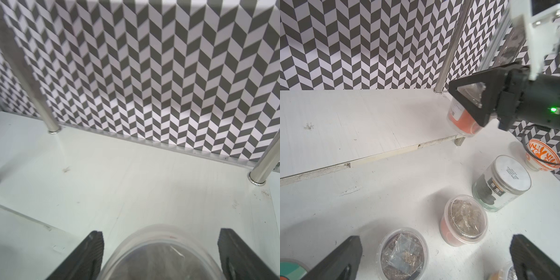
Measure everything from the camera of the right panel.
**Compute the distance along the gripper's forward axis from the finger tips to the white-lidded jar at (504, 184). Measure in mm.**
182 millimetres

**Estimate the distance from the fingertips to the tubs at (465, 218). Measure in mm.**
194 millimetres

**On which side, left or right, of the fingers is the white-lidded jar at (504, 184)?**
Right

